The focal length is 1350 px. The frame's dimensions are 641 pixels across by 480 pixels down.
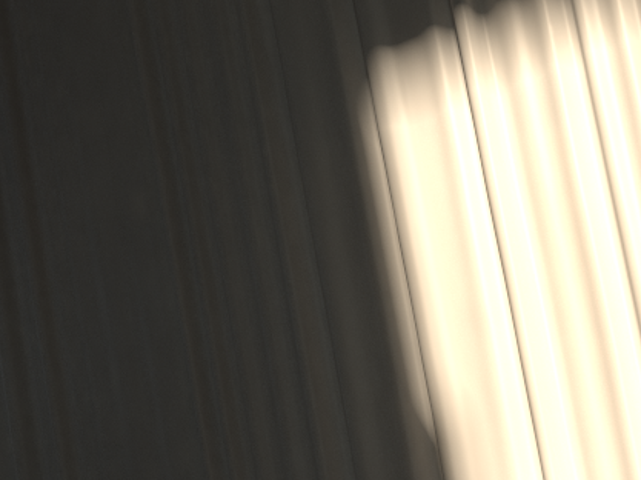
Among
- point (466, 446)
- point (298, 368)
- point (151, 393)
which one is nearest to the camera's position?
point (466, 446)

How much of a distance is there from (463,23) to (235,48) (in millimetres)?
1570

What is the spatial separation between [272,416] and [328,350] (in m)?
0.51

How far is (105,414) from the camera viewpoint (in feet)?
28.1

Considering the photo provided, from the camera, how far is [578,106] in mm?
7118

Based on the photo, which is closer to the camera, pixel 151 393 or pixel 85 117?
pixel 151 393

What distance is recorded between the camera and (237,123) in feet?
27.1

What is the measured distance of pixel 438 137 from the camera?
7.52 m

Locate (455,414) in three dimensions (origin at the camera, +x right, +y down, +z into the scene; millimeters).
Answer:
(719, 919, 7172)

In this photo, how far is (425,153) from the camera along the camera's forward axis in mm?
7562

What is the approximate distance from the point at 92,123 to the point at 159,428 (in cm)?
199

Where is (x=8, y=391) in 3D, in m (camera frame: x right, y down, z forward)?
(-2.03, 0.99, 8.95)

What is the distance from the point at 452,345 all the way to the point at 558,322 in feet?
2.03

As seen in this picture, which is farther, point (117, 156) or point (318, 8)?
point (117, 156)

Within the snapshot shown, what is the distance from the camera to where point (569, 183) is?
7016mm

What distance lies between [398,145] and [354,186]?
1.14 feet

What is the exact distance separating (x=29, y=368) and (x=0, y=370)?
19 centimetres

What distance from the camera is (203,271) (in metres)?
8.23

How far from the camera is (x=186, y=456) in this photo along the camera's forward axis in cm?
816

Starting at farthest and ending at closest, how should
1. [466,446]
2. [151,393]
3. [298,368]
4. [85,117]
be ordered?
[85,117] → [151,393] → [298,368] → [466,446]

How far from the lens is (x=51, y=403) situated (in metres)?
8.73

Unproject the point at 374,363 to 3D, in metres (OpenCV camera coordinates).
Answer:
(0.30, 0.68, 7.53)

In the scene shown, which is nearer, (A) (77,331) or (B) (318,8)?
(B) (318,8)
